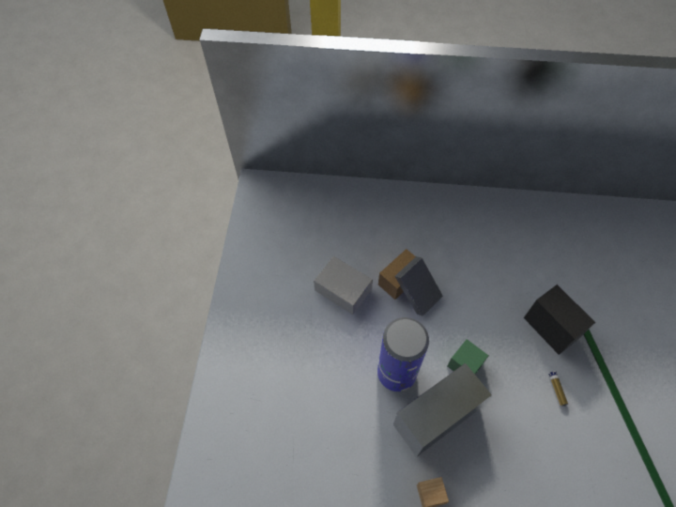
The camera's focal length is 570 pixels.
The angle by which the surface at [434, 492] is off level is 0°.
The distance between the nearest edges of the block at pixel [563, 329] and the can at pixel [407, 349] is 172mm.
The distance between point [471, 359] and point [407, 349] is 138mm.
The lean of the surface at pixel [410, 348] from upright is 90°.
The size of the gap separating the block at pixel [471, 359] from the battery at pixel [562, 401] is 85mm.
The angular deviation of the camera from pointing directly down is 29°.
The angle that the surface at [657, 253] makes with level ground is 0°.
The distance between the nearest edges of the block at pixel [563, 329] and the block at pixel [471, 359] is 91mm.
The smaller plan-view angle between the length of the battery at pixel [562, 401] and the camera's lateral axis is 80°.
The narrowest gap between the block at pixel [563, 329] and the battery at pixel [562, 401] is 27mm.
